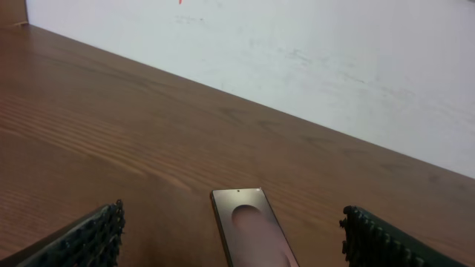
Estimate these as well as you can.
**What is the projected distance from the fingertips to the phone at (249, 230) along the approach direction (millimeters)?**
roughly 132 mm

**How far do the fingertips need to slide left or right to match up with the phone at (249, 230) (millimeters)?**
right: 12 mm

